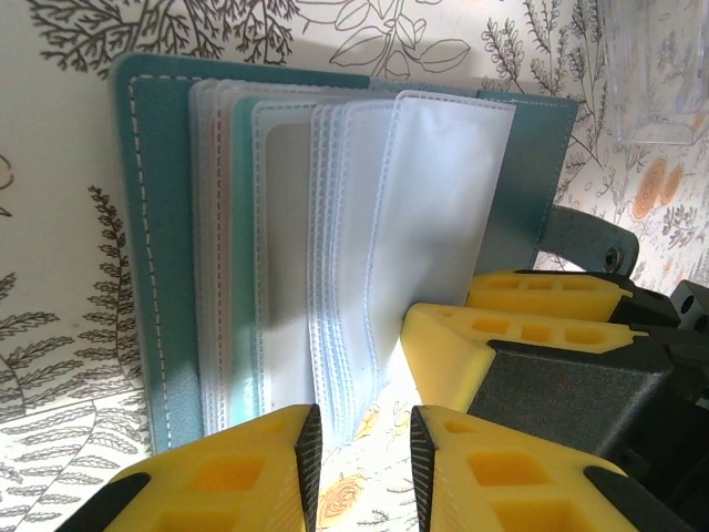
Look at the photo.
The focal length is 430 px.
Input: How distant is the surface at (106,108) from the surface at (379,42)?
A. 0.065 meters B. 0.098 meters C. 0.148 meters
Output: A. 0.065 meters
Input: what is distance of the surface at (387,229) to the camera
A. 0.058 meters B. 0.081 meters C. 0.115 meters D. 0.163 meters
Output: C. 0.115 meters
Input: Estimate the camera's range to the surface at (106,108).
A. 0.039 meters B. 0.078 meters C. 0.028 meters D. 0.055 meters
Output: B. 0.078 meters
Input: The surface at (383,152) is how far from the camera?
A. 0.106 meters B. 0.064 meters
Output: A. 0.106 meters
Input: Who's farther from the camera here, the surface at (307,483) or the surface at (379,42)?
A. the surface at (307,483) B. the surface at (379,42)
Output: B. the surface at (379,42)
